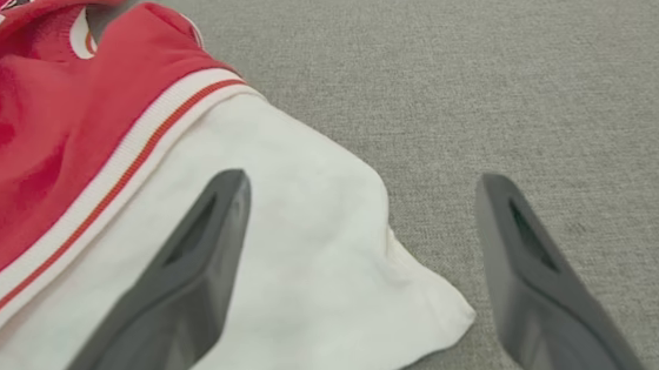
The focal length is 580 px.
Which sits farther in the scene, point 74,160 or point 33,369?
point 74,160

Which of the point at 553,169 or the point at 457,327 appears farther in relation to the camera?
the point at 553,169

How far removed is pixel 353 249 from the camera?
0.18 m

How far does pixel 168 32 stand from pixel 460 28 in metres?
0.15

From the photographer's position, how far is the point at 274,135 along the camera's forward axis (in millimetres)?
191

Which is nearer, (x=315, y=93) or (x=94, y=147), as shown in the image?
(x=94, y=147)

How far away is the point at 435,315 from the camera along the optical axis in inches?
6.74

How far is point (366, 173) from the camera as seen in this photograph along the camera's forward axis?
188 mm

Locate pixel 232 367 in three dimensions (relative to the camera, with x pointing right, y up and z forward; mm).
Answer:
(-26, -48, 165)

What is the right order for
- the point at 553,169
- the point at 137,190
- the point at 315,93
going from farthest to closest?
1. the point at 315,93
2. the point at 553,169
3. the point at 137,190

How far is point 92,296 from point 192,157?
0.05 m

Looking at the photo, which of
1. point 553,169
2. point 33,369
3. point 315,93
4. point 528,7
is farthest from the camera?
point 528,7

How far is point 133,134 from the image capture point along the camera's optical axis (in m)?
0.19

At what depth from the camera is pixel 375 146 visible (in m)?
0.23

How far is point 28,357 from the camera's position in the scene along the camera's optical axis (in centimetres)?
16.6

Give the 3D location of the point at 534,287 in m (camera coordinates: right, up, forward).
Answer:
(0.030, -0.015, 0.086)

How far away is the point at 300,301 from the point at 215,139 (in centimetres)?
5.8

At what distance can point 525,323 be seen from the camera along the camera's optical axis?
3.43 inches

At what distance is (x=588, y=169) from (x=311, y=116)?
0.367 feet

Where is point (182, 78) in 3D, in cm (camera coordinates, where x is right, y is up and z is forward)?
(-5.0, 3.6, 19.7)

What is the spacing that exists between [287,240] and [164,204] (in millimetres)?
39

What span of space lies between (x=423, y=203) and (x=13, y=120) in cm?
15.5

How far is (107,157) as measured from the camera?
0.19 meters
